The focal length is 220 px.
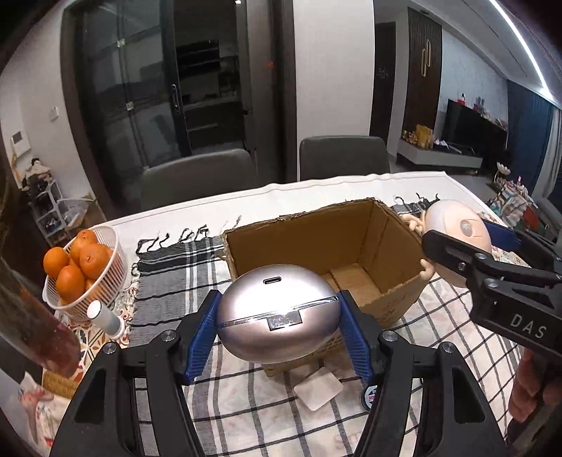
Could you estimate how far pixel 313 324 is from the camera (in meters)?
0.090

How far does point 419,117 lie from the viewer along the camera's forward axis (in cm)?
208.4

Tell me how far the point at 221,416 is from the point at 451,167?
11.652 feet

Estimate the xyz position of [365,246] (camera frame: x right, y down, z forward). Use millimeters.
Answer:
(154, 13, 361)

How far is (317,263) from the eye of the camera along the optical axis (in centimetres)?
35.4

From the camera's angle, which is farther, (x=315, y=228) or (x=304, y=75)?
(x=304, y=75)

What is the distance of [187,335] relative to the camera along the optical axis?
2.94 inches

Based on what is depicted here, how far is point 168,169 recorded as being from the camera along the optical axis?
1.872 ft

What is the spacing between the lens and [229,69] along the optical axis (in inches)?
96.65

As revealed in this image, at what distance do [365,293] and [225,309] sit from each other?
1.014 ft

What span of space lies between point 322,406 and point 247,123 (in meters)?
1.648

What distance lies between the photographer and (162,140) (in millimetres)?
1230

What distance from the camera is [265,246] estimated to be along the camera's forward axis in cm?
29.3

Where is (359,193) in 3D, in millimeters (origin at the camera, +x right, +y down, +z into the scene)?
(237, -133, 596)

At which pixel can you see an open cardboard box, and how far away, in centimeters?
[365,243], 35.7 centimeters

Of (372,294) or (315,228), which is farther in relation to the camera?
(372,294)

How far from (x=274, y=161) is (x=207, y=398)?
168.9 centimetres

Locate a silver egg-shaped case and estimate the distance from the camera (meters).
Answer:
[278, 313], 0.091 meters

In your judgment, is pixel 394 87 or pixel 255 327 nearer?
pixel 255 327
